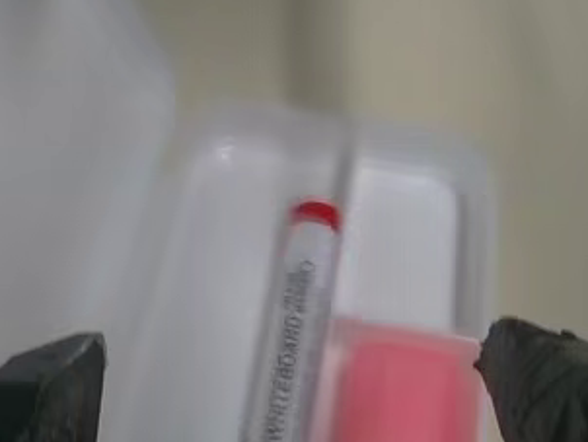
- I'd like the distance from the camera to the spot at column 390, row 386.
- About 17.4 centimetres
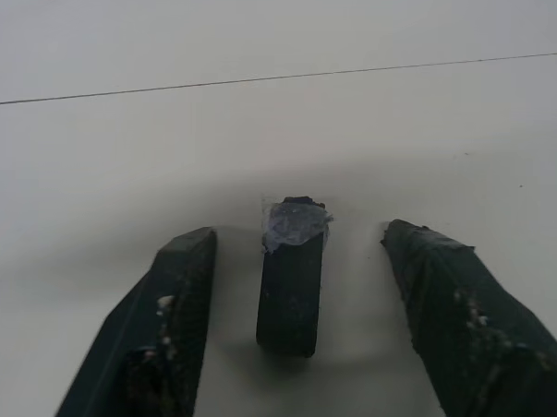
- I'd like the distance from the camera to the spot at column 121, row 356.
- About 5.8 centimetres
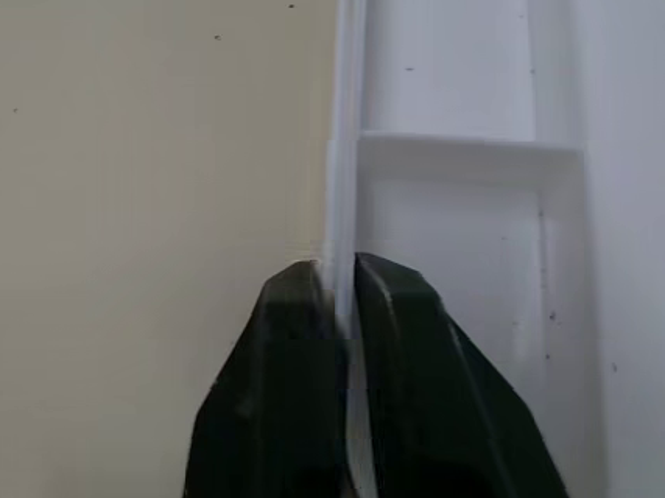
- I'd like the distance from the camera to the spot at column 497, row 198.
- About 11.2 centimetres
